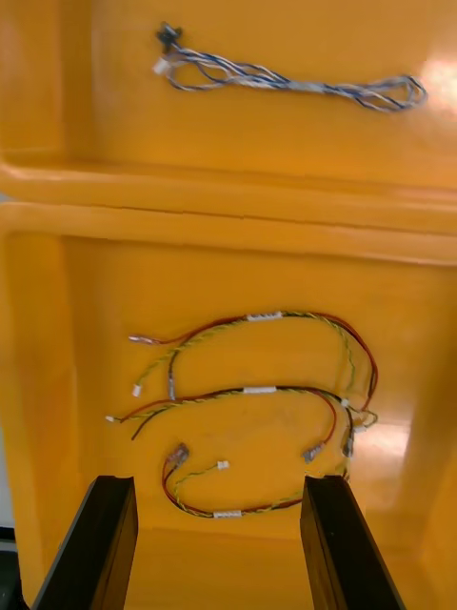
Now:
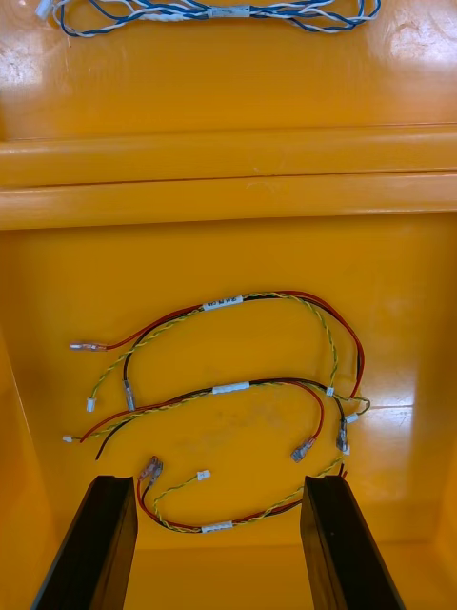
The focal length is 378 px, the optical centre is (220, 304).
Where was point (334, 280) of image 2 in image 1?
[360, 308]
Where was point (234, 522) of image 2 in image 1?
[243, 512]
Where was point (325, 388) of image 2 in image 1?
[340, 400]
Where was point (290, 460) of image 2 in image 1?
[301, 460]
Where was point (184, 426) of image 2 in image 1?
[213, 419]
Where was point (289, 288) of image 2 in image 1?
[322, 310]
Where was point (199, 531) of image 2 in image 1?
[211, 516]
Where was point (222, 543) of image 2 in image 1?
[228, 530]
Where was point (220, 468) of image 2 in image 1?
[238, 460]
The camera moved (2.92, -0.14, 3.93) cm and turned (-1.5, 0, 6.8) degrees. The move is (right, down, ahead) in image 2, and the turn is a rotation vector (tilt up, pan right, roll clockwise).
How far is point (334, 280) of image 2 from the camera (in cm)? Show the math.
Match in image 1: (360, 308)
Lens distortion: small
With the camera's turn undone = (360, 308) rotated by (1.5, 0, -6.8) degrees = (359, 282)
Parallax in x = 359 - 334 = 25 px
Pixels from centre = 359 - 220 = 139 px
Depth = (focal length * move right - pixels from centre * move ahead) / parallax = (378 * 2.92 - 139 * 3.93) / 25 = (1103.76 - 546.27) / 25 = 557.49 / 25 = 22.3 cm
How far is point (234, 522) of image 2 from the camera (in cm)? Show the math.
Match in image 1: (243, 512)
Lens distortion: small
With the camera's turn undone = (243, 512) rotated by (1.5, 0, -6.8) degrees = (266, 495)
Parallax in x = 266 - 234 = 32 px
Pixels from centre = 266 - 220 = 46 px
Depth = (focal length * move right - pixels from centre * move ahead) / parallax = (378 * 2.92 - 46 * 3.93) / 32 = (1103.76 - 180.78) / 32 = 922.98 / 32 = 28.8 cm
